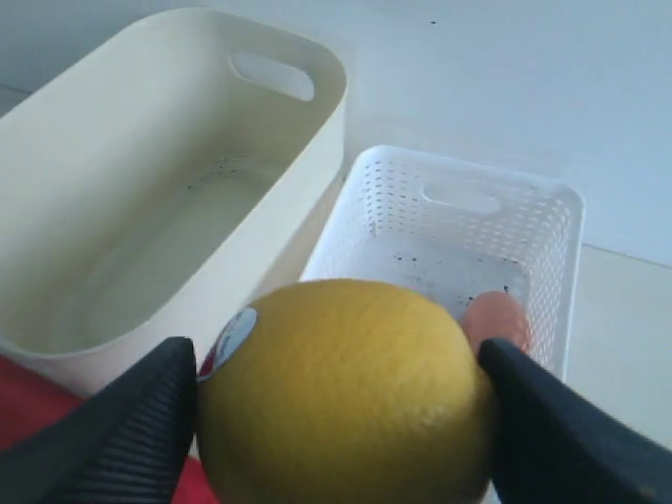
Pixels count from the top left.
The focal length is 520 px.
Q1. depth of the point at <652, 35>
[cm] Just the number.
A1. 26.1

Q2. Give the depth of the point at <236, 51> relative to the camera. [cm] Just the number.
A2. 38.9

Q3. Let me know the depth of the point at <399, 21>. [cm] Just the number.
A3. 31.6

